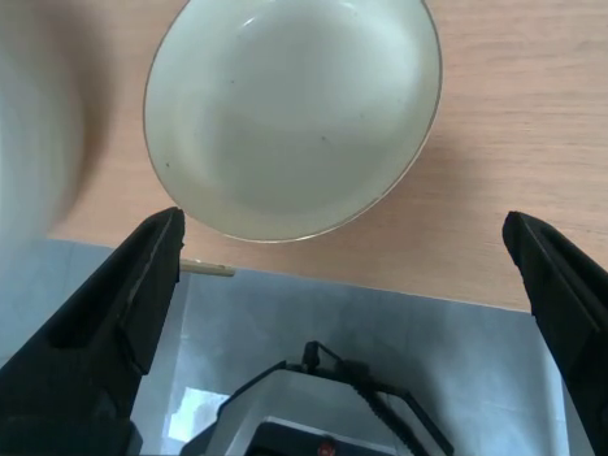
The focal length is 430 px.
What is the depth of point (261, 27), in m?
0.221
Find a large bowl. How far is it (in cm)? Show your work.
Location: (295, 83)
Opposite edges: (144, 120), (433, 120)
Apparent size = 433 - 144 = 289 px
Real size ≈ 13.6 cm
Distance = focal length × real size / apparent size = 430 × 13.6 / 289 = 20.2 cm
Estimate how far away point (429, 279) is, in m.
0.193
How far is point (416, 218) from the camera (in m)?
0.202
